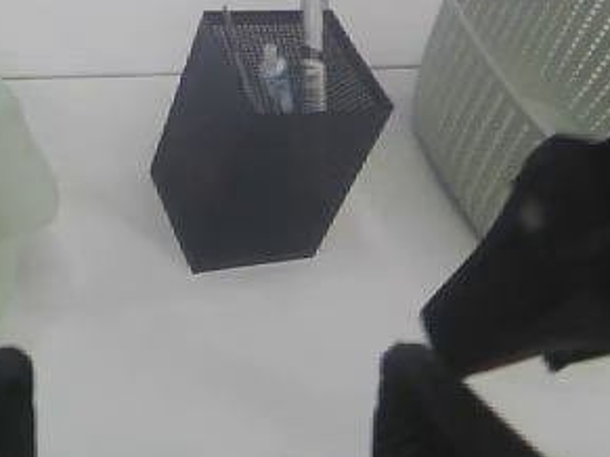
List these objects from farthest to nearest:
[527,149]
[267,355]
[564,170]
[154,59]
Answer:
[154,59] → [527,149] → [267,355] → [564,170]

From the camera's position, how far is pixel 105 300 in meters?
0.480

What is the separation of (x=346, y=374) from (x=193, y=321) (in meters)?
0.077

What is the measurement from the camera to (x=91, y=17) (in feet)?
2.013

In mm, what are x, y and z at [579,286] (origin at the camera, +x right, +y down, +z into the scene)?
(78, 16, 312)

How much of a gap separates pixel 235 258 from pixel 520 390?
15.4 centimetres

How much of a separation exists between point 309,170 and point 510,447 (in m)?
0.381

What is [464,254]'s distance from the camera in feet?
1.917

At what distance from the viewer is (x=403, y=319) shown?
1.761 ft

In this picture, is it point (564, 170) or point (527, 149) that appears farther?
point (527, 149)

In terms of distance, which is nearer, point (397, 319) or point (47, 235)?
point (47, 235)

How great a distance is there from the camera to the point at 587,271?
0.310 metres

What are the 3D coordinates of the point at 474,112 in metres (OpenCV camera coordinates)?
(0.090, -0.063, 0.564)

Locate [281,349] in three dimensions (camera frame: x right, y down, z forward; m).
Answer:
(-0.011, 0.057, 0.498)

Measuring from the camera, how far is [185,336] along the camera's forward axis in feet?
1.585

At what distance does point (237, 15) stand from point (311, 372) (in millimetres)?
171

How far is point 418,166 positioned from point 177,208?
0.559 feet

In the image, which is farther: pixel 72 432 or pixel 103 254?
pixel 103 254

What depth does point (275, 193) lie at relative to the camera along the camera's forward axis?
0.480 meters

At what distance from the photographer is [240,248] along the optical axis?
0.507 meters

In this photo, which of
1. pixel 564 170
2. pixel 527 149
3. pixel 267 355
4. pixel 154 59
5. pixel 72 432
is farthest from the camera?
pixel 154 59

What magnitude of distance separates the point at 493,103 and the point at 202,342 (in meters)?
0.198

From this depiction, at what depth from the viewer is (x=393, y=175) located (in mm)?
609
